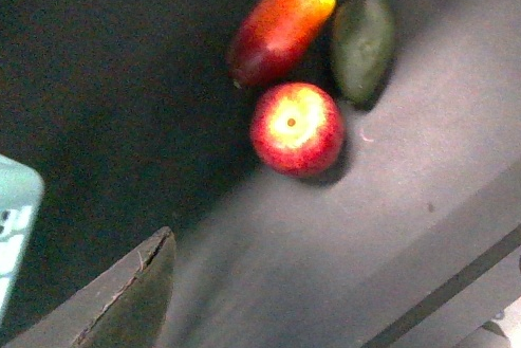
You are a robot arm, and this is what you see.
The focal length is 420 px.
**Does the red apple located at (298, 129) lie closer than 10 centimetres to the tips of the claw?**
no

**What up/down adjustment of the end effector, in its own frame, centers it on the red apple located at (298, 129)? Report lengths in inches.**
3.1 inches down

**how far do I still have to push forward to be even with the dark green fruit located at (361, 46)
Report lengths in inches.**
10.9 inches

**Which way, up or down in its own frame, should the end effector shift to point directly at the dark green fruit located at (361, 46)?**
down

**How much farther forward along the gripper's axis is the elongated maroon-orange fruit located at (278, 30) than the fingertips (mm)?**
300 millimetres

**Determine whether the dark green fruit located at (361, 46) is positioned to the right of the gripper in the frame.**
yes

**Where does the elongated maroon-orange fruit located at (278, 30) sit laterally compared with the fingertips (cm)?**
4.0 centimetres to the left

